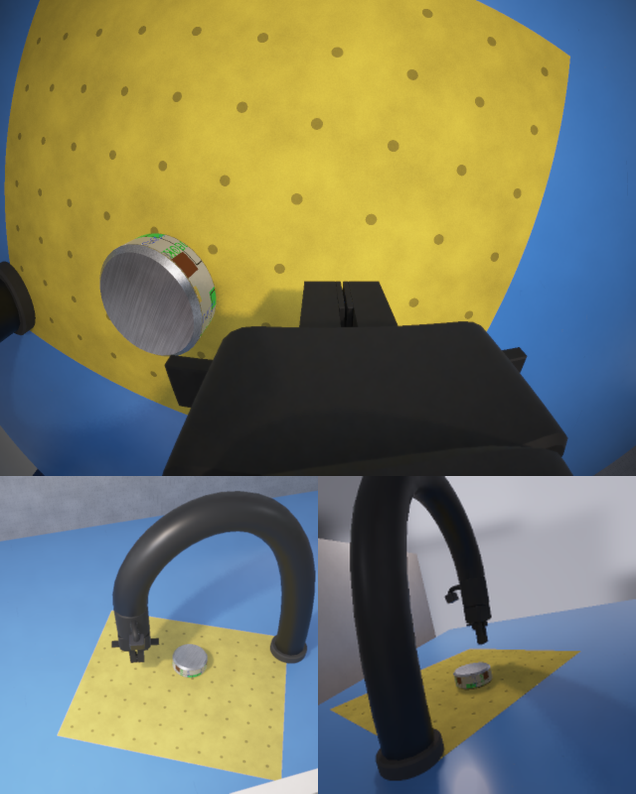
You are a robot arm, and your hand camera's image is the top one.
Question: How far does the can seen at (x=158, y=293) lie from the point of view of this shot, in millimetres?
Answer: approximately 167 mm

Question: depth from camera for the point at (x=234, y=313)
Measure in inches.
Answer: approximately 8.1 in

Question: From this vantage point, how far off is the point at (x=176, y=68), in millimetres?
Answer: approximately 161 mm

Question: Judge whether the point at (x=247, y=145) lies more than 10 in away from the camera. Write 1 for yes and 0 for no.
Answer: 0

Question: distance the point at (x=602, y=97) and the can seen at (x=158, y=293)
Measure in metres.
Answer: approximately 0.363 m

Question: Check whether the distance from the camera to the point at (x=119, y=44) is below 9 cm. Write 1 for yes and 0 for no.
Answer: 0

